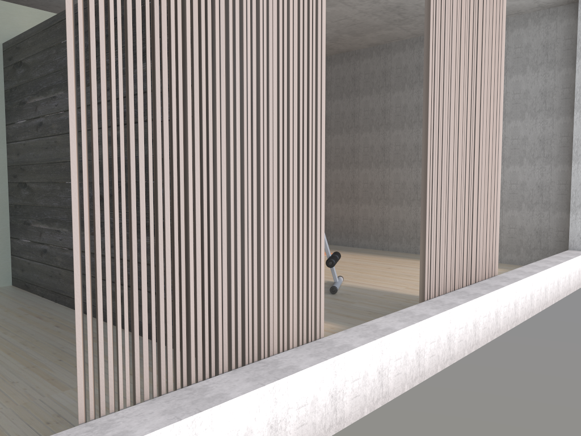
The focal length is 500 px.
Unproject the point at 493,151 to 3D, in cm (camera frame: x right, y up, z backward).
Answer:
(144, 47, -356)

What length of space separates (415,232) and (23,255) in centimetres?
450

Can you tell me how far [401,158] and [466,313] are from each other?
4.02 m

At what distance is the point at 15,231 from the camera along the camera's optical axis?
14.6 feet

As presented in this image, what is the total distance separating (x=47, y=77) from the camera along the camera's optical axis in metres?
3.80

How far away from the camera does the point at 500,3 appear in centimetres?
351

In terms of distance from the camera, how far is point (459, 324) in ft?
9.12

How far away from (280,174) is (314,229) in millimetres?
312

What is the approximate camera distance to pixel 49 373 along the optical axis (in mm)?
2469

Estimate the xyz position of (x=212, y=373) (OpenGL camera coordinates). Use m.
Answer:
(-0.28, -0.55, -1.78)

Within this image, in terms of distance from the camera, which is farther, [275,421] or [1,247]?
[1,247]

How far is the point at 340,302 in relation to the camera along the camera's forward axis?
12.9ft

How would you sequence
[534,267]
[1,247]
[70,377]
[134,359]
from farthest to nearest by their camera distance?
[1,247], [534,267], [70,377], [134,359]

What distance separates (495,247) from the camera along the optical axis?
145 inches

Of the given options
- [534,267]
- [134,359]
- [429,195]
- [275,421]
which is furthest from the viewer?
[534,267]

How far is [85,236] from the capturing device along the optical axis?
4.66 ft

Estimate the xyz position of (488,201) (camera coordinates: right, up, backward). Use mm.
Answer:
(1389, 113, -3525)

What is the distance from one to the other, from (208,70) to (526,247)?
494 cm

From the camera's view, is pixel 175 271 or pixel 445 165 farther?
pixel 445 165

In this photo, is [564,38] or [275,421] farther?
[564,38]

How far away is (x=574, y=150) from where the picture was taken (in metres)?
4.94

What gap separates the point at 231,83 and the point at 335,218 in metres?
5.73

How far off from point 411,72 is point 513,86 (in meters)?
1.32
